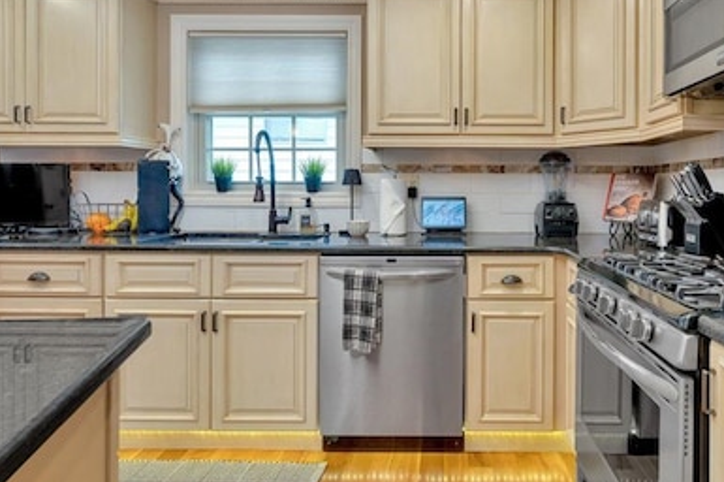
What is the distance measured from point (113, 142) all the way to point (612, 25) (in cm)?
247

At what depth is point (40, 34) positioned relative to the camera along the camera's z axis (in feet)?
9.76

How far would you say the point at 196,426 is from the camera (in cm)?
268

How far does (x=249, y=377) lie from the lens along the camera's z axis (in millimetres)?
2634

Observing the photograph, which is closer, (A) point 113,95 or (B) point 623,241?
(B) point 623,241

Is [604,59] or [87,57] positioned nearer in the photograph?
[604,59]

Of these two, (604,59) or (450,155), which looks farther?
(450,155)

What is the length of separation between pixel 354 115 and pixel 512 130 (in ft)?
3.03

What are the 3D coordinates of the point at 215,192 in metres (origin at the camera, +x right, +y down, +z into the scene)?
(-0.79, -0.28, 3.30)

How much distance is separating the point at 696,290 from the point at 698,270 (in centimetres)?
35

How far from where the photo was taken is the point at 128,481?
8.10ft

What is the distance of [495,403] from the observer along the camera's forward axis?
8.12ft

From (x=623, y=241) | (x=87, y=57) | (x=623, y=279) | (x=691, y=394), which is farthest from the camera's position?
(x=87, y=57)

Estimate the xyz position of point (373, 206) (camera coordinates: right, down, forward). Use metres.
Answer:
(0.08, -0.20, 3.16)

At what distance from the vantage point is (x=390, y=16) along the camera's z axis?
267cm

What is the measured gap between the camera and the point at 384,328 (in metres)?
2.49

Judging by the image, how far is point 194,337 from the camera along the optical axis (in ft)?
8.69

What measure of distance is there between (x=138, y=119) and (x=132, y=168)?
317 mm

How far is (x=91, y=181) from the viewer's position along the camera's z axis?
3365 mm

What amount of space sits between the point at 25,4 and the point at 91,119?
64 cm

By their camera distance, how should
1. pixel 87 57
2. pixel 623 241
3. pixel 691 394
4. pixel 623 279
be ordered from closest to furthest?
pixel 691 394 → pixel 623 279 → pixel 623 241 → pixel 87 57

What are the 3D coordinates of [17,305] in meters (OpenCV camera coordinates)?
(-1.48, 0.27, 2.77)

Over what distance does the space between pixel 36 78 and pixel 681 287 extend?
10.1ft
